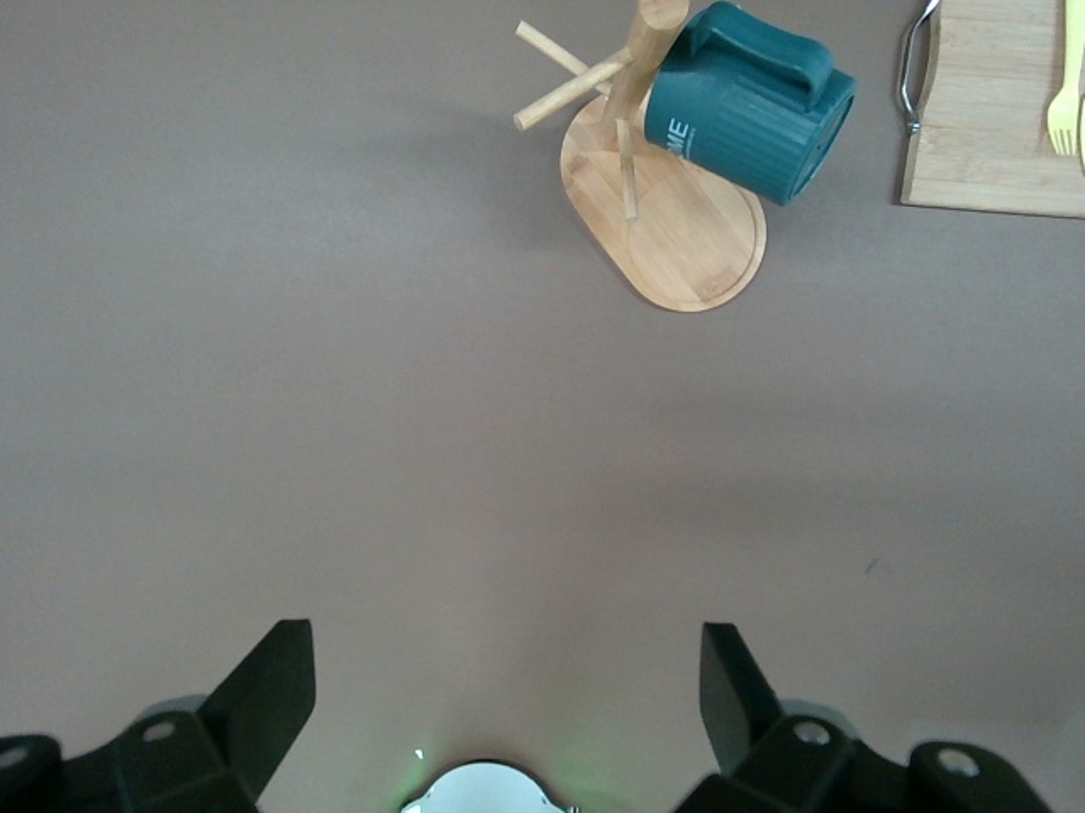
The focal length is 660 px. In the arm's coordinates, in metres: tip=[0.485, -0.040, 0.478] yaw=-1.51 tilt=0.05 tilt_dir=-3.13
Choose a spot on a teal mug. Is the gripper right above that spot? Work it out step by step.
Teal mug: at (751, 100)
Spot straight below the gripper: (539, 406)
Gap right in the picture ≈ 0.126 m
Gap up in the picture ≈ 0.202 m
Picture right, in the arm's axes = (cos(yaw), sin(yaw)) = (cos(-1.51), sin(-1.51)) = (0.061, -0.998)
Picture up, in the arm's axes = (-sin(yaw), cos(yaw)) = (0.998, 0.061)
Move = gap right * picture right + gap up * picture up = 0.126 * (0.061, -0.998) + 0.202 * (0.998, 0.061) = (0.209, -0.113) m
New position = tip + move = (0.485, -0.040) + (0.209, -0.113) = (0.694, -0.153) m
Distance to move = sqrt(0.209^2 + (-0.113)^2) = 0.238 m
Lined up (within 0.02 m)? 0.238 >= 0.02, so no
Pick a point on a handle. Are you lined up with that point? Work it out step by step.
Handle: at (801, 60)
Spot straight below the gripper: (539, 406)
Gap right in the picture ≈ 0.143 m
Gap up in the picture ≈ 0.212 m
Picture right, in the arm's axes = (cos(yaw), sin(yaw)) = (cos(-1.51), sin(-1.51)) = (0.061, -0.998)
Picture up, in the arm's axes = (-sin(yaw), cos(yaw)) = (0.998, 0.061)
Move = gap right * picture right + gap up * picture up = 0.143 * (0.061, -0.998) + 0.212 * (0.998, 0.061) = (0.220, -0.130) m
New position = tip + move = (0.485, -0.040) + (0.220, -0.130) = (0.705, -0.170) m
Distance to move = sqrt(0.220^2 + (-0.130)^2) = 0.256 m
Lined up (within 0.02 m)? 0.256 >= 0.02, so no
